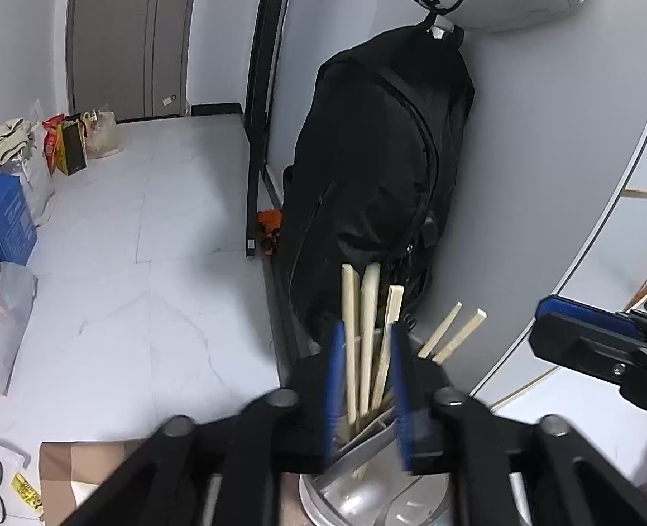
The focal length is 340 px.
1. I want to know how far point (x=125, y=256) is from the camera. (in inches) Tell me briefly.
39.9 inches, roughly.
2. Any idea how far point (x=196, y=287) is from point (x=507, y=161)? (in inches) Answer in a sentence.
It comes to 34.9 inches.
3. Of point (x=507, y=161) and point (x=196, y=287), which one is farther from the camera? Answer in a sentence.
Point (x=196, y=287) is the more distant one.
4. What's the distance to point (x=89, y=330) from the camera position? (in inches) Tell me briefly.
About 30.8 inches from the camera.
